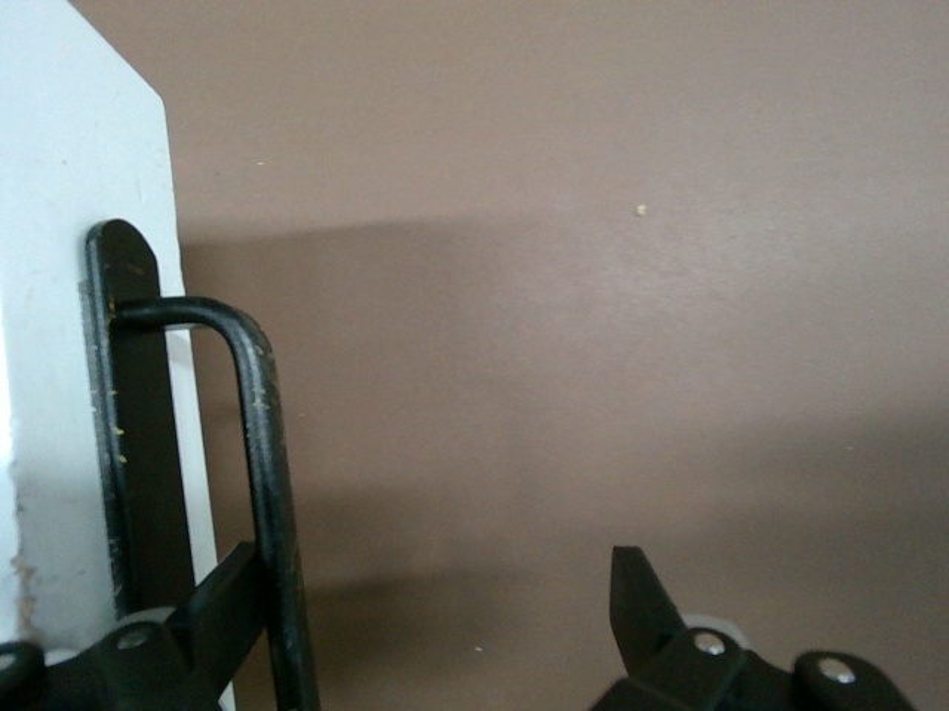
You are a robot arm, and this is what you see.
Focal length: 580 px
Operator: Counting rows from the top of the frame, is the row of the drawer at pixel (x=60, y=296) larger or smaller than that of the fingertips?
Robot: The row number is smaller for the drawer at pixel (x=60, y=296).
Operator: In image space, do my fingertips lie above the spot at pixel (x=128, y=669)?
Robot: Yes.
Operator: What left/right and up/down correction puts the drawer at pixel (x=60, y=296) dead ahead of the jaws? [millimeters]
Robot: 93 millimeters to the left and 80 millimeters up to line up with the drawer at pixel (x=60, y=296).
